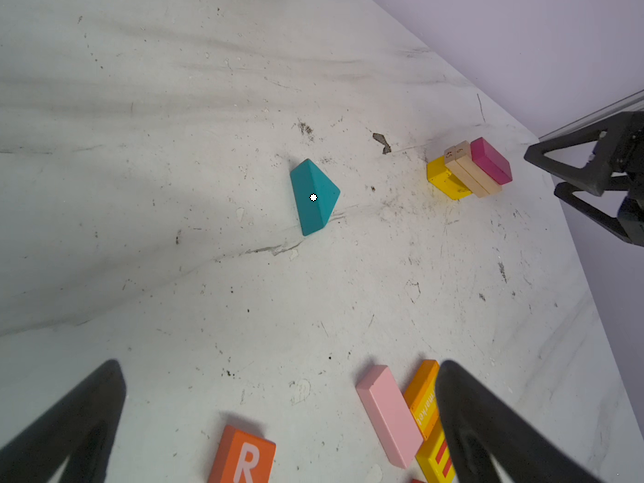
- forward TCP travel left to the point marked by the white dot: 0.17 m.
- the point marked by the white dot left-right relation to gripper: Right.
